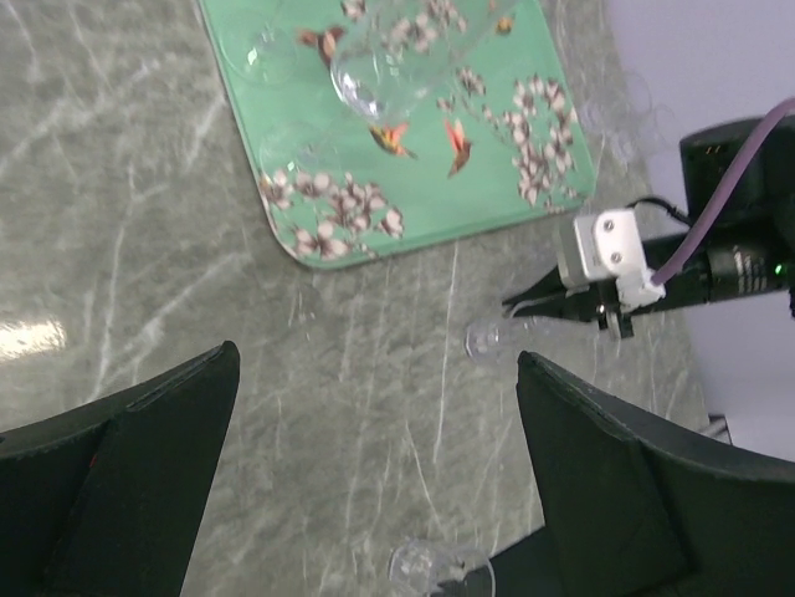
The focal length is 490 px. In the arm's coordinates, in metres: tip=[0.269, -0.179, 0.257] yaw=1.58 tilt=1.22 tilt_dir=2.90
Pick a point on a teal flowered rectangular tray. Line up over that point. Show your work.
Teal flowered rectangular tray: at (363, 204)
Where the gripper would land: (201, 398)
Error right in the image ≈ 0.120 m
Error up in the image ≈ 0.178 m
Image right, in the arm's axes = (cos(yaw), sin(yaw)) = (cos(1.58), sin(1.58)) = (-0.009, 1.000)
Image up, in the arm's axes = (-sin(yaw), cos(yaw)) = (-1.000, -0.009)
Move = error right × image right + error up × image up = 0.120 × (-0.009, 1.000) + 0.178 × (-1.000, -0.009) = (-0.179, 0.118) m
New position = tip + move = (0.269, -0.179) + (-0.179, 0.118) = (0.090, -0.061) m
Length of the move = √((-0.179)² + 0.118²) = 0.214 m
Lined up before moving (within 0.02 m)? 0.214 ≥ 0.02, so no
